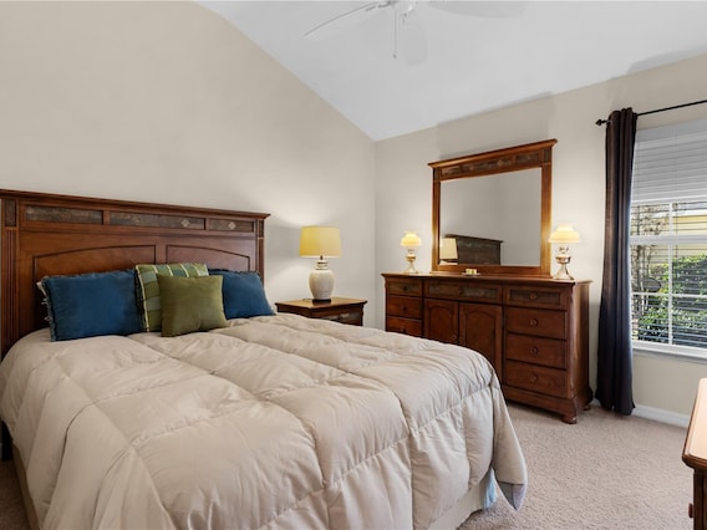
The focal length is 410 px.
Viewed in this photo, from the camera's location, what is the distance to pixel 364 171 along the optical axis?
468cm

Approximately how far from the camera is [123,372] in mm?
1571

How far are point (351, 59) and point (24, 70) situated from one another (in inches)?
93.1

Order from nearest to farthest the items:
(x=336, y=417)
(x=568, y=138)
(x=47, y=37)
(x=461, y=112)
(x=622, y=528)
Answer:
(x=336, y=417) → (x=622, y=528) → (x=47, y=37) → (x=568, y=138) → (x=461, y=112)

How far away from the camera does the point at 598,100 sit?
124 inches

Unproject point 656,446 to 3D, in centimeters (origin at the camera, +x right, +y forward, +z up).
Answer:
(189, 251, -113)

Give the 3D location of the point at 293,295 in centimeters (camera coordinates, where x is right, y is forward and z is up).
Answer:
(-59, 404, -30)

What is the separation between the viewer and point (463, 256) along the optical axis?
397 cm

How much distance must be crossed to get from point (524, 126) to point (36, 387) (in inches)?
149

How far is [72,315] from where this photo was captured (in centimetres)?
225

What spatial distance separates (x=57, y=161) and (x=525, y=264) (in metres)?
3.58

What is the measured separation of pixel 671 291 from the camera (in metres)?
2.95

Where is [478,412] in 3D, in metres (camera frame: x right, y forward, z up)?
(0.53, 1.73, -0.63)

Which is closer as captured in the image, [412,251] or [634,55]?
[634,55]

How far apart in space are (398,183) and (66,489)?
401 cm

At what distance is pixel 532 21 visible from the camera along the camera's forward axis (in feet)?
9.27

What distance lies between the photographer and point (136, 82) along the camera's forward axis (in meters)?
2.97

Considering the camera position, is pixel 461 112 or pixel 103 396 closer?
pixel 103 396

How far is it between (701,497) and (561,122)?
3.11 m

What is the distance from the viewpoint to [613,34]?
9.07 feet

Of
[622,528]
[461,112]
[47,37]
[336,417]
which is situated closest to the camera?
[336,417]

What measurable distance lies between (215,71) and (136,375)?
9.10 ft

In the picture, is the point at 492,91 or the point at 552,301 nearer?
the point at 552,301
